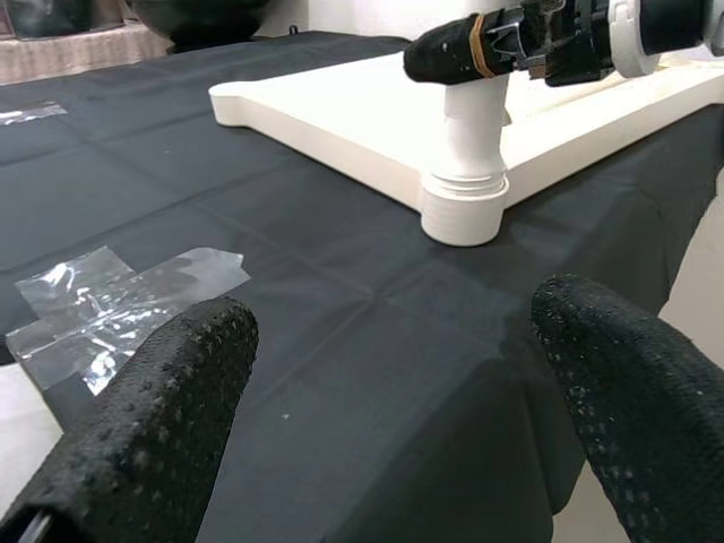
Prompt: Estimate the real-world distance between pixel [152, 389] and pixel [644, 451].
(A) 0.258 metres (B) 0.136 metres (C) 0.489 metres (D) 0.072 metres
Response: (D)

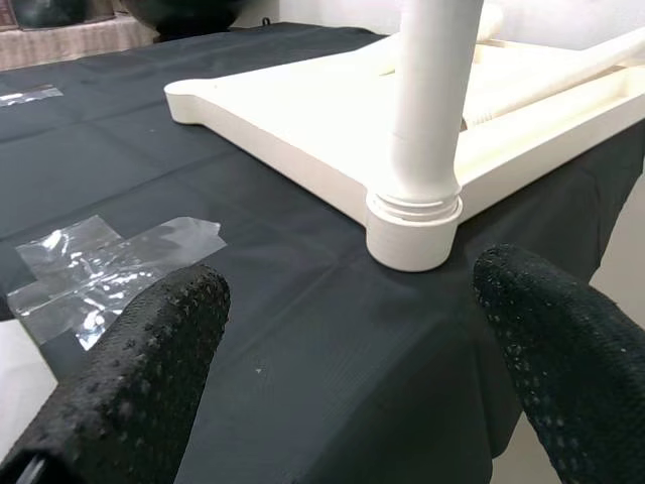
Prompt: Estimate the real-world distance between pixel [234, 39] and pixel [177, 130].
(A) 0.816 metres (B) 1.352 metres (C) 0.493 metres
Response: (C)

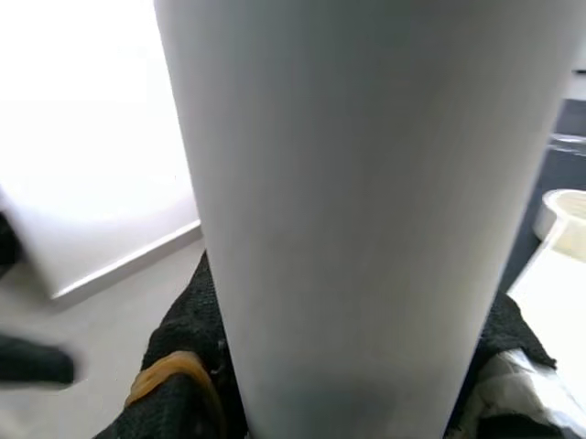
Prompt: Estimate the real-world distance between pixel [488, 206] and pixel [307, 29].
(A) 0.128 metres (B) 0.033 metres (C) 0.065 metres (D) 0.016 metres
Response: (B)

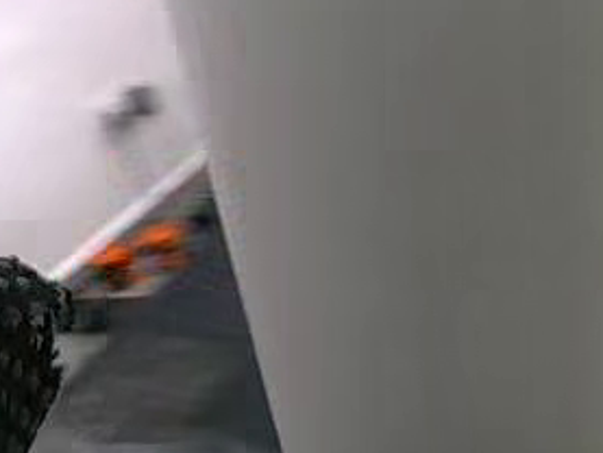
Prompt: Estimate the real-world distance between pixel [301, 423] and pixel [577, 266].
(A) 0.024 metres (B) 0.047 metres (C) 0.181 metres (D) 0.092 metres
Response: (A)

